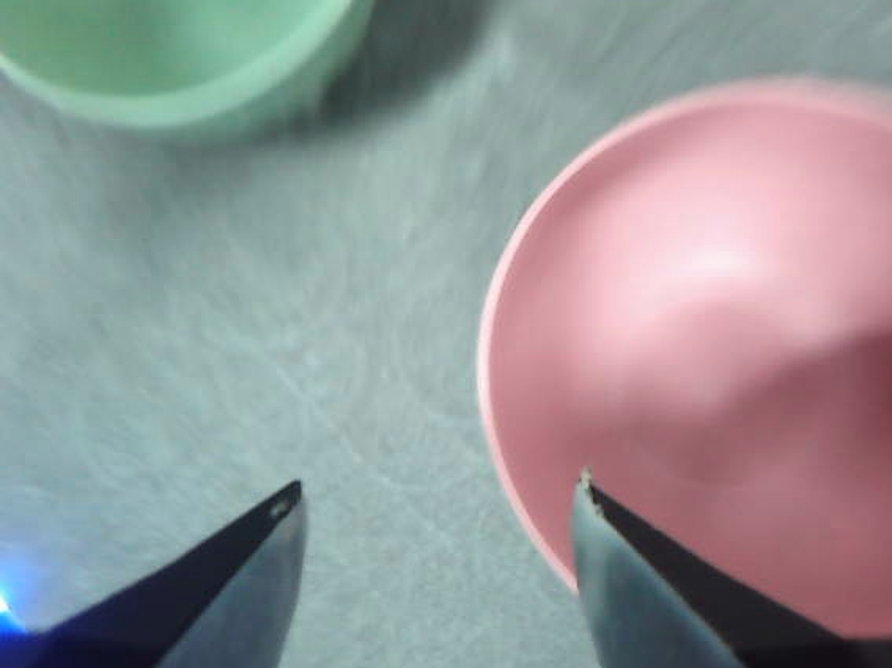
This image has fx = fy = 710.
Input: Measured only along the gripper's pointing direction, how far away from the fingertips is the red bowl located at 727,332? A rough figure will do.
Output: About 12 cm
Input: left/right distance from the fingertips to the red bowl located at 727,332
A rough figure will do.
Output: 10 cm to the right
